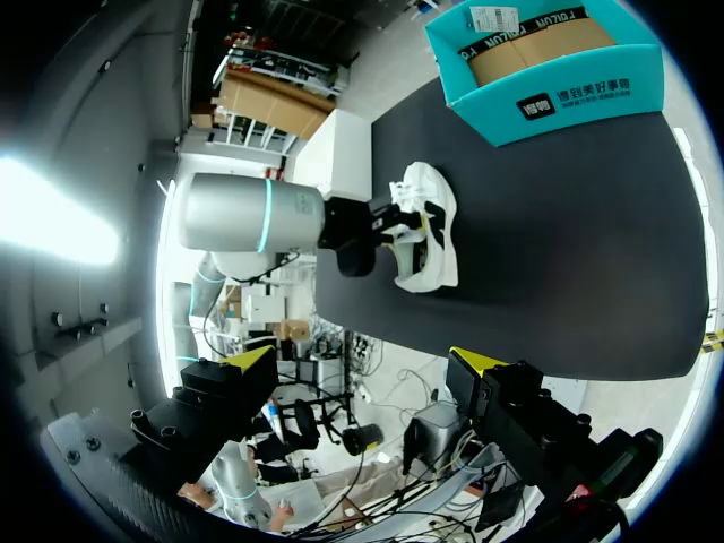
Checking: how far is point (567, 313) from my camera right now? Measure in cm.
26.2cm.
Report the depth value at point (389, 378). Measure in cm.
168.8cm.
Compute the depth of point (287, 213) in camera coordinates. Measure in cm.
27.2cm.
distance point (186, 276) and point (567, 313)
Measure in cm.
525.5cm.
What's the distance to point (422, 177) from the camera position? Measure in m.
0.458m.
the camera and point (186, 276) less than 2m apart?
Nope.
